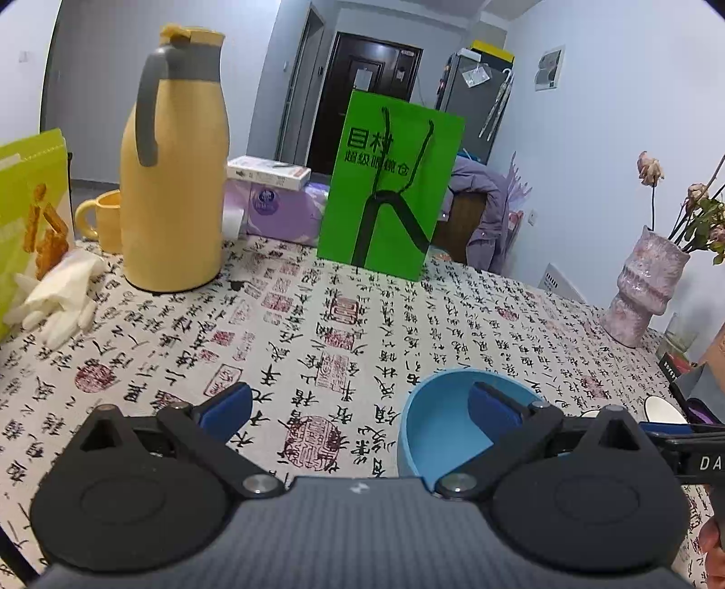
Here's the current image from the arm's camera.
Q1. how much further back is the yellow mug at pixel (x=102, y=222) compared to the tall yellow jug at pixel (x=173, y=182)
A1. Depth difference is 8.4 cm.

Q2. Give me the depth of the point at (x=403, y=303).
A2. Estimated at 50.2 cm.

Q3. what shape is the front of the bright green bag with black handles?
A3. Rectangular

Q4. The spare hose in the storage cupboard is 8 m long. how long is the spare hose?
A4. 8 m

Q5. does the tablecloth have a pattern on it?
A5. Yes, it's covered in a printed pattern.

Q6. Tell me how far into the scene the green paper bag at pixel (x=389, y=190) sits, measured from the camera.
A6. Maybe 50.5 cm.

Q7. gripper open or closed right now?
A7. The gripper is open.

Q8. Find the depth of the blue bowl at pixel (x=444, y=431).
A8. The blue bowl at pixel (x=444, y=431) sits about 27.5 cm away.

